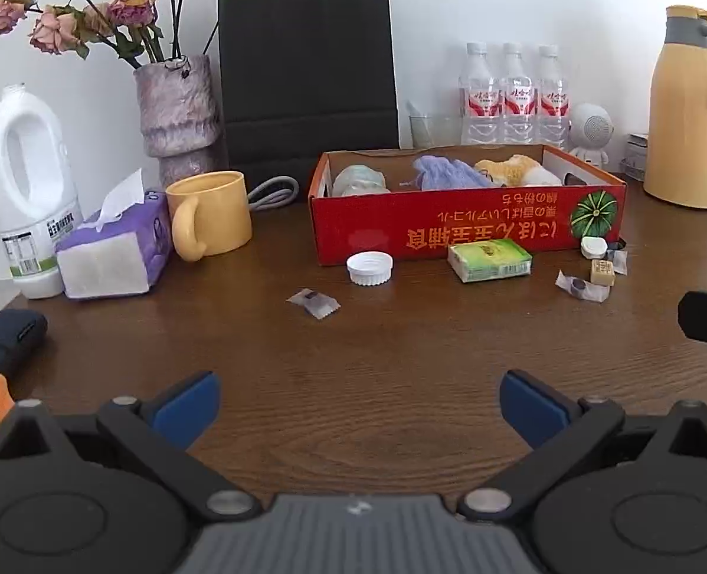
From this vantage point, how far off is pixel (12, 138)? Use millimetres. 352
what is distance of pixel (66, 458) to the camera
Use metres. 0.063
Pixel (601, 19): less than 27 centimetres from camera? no
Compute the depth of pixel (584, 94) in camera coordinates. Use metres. 0.663
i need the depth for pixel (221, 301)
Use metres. 0.390
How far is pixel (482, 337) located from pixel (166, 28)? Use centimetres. 70.2
